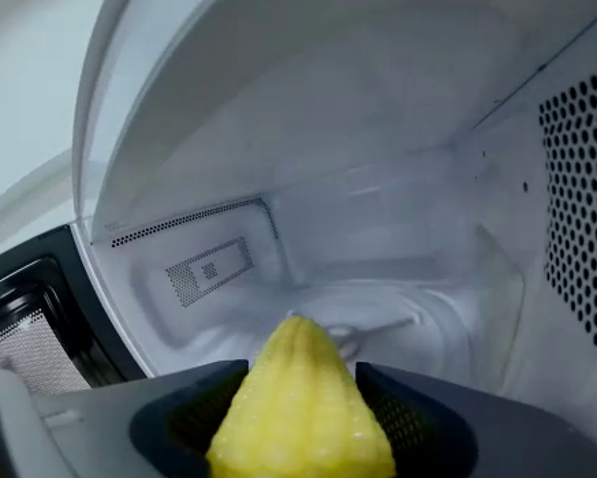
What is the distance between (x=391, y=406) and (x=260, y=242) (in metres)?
0.320

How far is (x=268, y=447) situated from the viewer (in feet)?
0.152

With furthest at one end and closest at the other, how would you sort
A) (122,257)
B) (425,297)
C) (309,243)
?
(309,243), (425,297), (122,257)

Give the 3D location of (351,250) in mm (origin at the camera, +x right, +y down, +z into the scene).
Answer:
(83, 17, 316)

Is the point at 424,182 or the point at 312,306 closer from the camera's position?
the point at 424,182

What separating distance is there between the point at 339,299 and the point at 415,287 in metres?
0.105

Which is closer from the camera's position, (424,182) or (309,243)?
(424,182)

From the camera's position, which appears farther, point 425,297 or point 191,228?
point 191,228

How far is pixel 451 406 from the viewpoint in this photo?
1.67 inches

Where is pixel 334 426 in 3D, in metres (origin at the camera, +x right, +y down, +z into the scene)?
(0.012, 0.064, 0.053)

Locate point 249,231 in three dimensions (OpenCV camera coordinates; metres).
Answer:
(-0.081, -0.013, 0.338)

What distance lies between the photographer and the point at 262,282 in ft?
1.140

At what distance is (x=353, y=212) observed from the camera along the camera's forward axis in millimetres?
296

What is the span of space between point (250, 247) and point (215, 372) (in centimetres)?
28.4

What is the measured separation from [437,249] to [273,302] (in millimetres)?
255

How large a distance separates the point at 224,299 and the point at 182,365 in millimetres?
110

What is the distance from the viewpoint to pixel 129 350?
0.531ft

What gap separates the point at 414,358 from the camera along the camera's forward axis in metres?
0.150

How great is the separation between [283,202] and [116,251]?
9.79 inches

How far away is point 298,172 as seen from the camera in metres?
0.266

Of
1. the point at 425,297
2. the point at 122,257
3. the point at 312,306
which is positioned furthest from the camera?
the point at 312,306

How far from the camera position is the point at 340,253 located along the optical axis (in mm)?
327

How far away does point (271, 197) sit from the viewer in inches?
13.79
